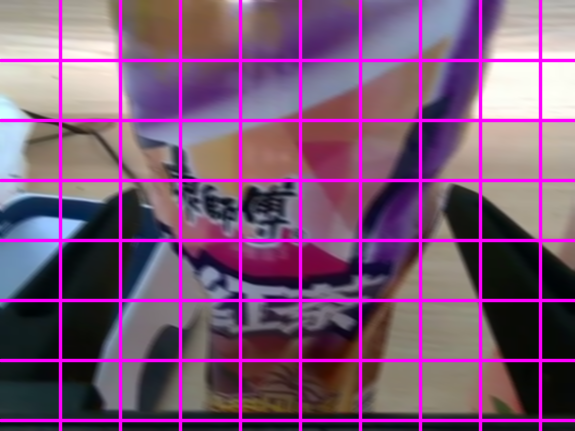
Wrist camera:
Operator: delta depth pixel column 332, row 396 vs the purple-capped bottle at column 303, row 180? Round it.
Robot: Approx. 4 centimeters
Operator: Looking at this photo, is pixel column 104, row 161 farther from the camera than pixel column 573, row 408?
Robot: Yes
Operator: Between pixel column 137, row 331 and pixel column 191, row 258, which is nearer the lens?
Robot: Pixel column 191, row 258
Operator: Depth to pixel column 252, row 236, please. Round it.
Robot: Approx. 6 centimeters
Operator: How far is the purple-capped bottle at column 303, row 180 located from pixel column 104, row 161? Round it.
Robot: Approx. 37 centimeters
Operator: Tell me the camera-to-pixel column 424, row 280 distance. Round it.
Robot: Approx. 25 centimeters
